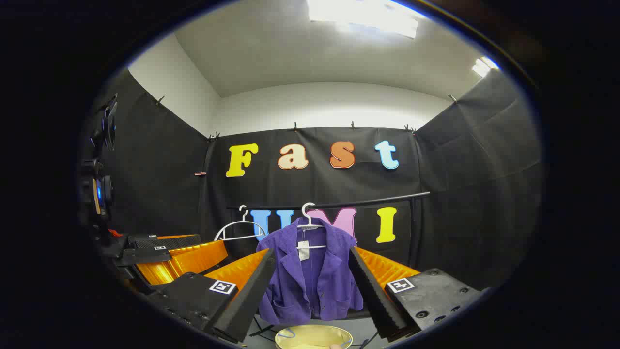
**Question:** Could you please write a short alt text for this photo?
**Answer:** A fisheye view of a purple jacket on a white hanger between gripper jaws, with colourful letters on black cloth behind it.

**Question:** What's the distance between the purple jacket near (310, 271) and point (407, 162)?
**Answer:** Roughly 1.188 m

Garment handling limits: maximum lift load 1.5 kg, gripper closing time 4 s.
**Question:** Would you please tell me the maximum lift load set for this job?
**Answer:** 1.5 kg

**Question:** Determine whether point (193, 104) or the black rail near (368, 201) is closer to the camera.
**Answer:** The black rail near (368, 201)

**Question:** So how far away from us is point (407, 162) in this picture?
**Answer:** Roughly 1.141 m

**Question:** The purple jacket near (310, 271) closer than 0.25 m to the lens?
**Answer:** No

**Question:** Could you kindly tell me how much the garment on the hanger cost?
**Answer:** I'm afraid the photo can't tell me what the garment cost.

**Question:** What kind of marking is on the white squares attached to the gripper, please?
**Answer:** A black-and-white fiducial-style marker

